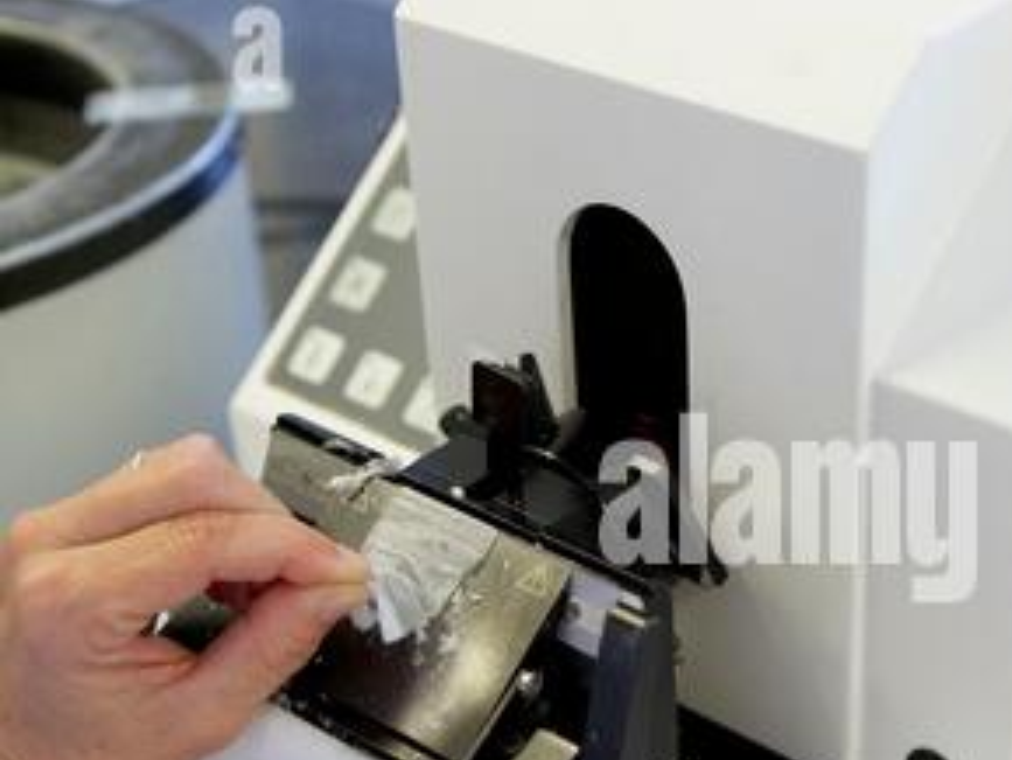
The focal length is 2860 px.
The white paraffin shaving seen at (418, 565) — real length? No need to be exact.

4 cm

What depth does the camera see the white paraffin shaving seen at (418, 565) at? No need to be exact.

88 cm

